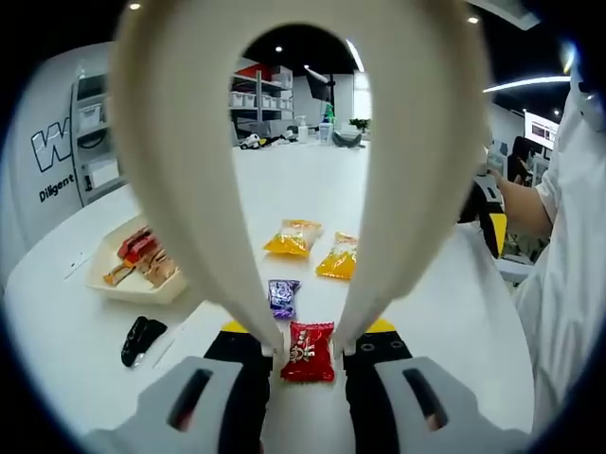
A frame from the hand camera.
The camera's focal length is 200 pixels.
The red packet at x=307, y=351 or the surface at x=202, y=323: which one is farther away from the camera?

The surface at x=202, y=323.

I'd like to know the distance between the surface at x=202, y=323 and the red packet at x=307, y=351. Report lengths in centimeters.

8.5 centimeters.

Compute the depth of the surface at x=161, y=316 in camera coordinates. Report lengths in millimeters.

125 millimeters.

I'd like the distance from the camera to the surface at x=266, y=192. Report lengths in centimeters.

38.2 centimeters.

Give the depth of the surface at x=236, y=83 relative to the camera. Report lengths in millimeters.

2507 millimeters.

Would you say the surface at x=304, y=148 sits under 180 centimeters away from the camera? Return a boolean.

True

